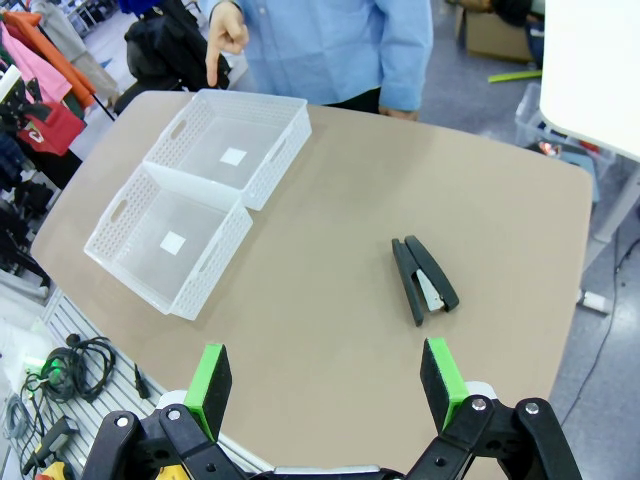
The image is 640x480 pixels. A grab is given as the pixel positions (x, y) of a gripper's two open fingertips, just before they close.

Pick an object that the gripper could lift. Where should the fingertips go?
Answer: [[396, 288], [449, 271]]

